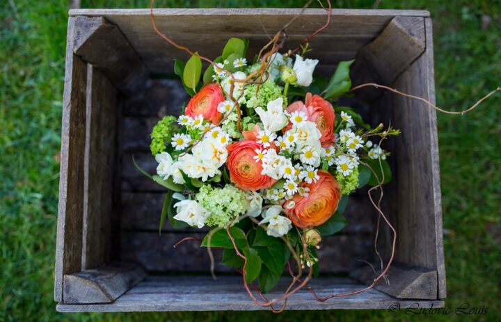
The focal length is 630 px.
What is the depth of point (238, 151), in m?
0.779
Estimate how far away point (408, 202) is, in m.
0.959
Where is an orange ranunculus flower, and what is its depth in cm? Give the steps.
Pixel: (315, 202)
Edges: (294, 224), (336, 181)
Apparent size = sqrt((336 - 294)**2 + (224 - 181)**2) = 60 px
Real size ~ 7.6 cm
Distance = focal length * real size / apparent size = 630 * 7.6 / 60 = 79.8 cm
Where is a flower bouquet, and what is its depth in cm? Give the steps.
Pixel: (264, 159)
Edges: (245, 40), (272, 286)
Apparent size = sqrt((272 - 245)**2 + (286 - 40)**2) = 247 px
Real size ~ 32.1 cm
Distance = focal length * real size / apparent size = 630 * 32.1 / 247 = 81.9 cm
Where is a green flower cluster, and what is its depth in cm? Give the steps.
Pixel: (222, 204)
Edges: (195, 197), (246, 208)
Apparent size = sqrt((246 - 195)**2 + (208 - 197)**2) = 52 px
Real size ~ 6.6 cm
Distance = focal length * real size / apparent size = 630 * 6.6 / 52 = 80.0 cm
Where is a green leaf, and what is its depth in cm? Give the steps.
Pixel: (225, 239)
Edges: (202, 240), (245, 237)
Apparent size = sqrt((245 - 202)**2 + (240 - 237)**2) = 43 px
Real size ~ 5.8 cm
Distance = focal length * real size / apparent size = 630 * 5.8 / 43 = 85.0 cm
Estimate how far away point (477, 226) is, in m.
1.182
